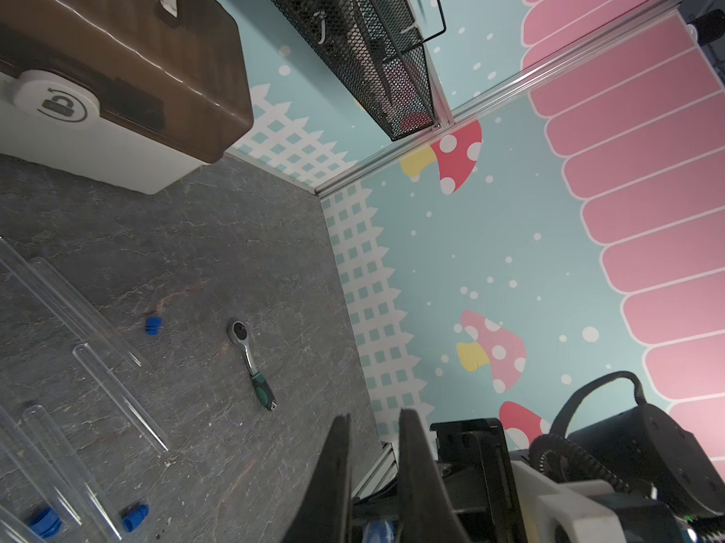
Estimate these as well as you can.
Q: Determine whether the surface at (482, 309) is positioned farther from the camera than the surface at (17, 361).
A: Yes
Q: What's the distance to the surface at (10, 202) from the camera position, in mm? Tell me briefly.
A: I'd estimate 326 mm.
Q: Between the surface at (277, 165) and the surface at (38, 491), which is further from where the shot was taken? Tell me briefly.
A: The surface at (277, 165).
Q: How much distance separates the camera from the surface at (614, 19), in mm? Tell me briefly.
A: Roughly 646 mm.
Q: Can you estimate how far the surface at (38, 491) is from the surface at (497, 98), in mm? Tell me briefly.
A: About 988 mm, straight-line.
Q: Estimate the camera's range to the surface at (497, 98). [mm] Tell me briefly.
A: It's about 754 mm away.
